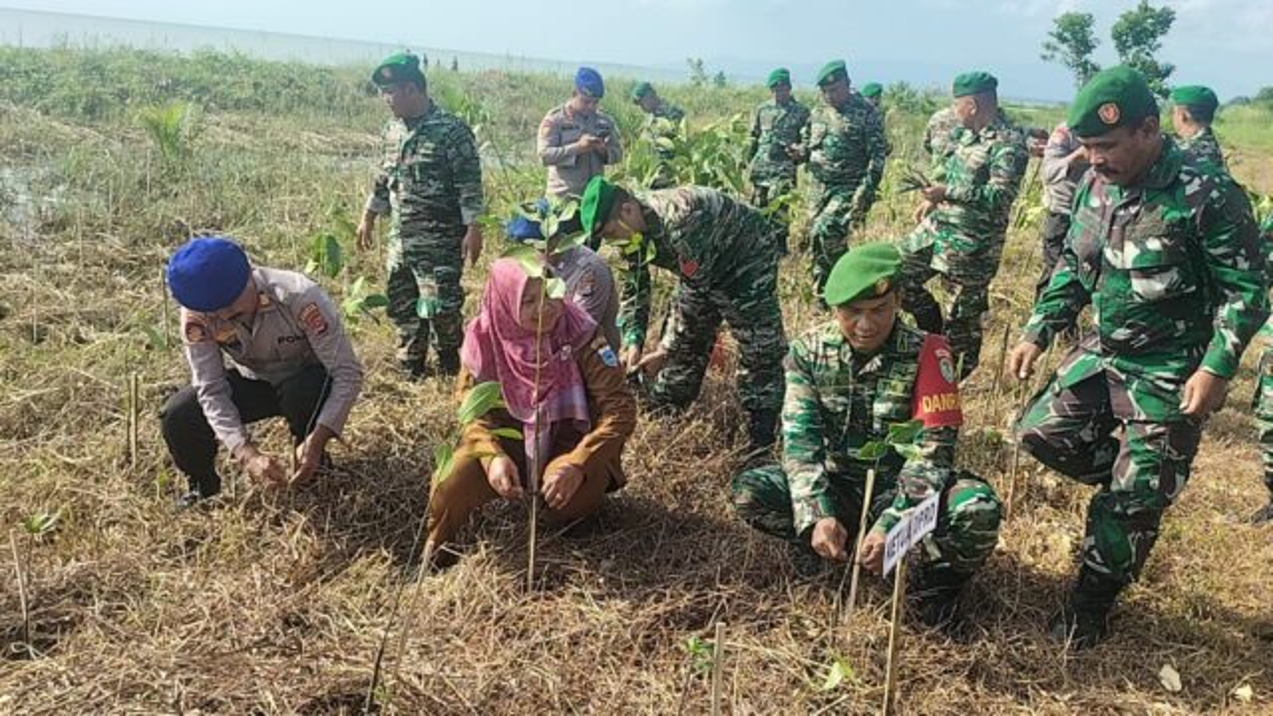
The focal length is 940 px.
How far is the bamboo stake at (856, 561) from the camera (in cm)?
221.0
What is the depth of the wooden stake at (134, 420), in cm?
316.6
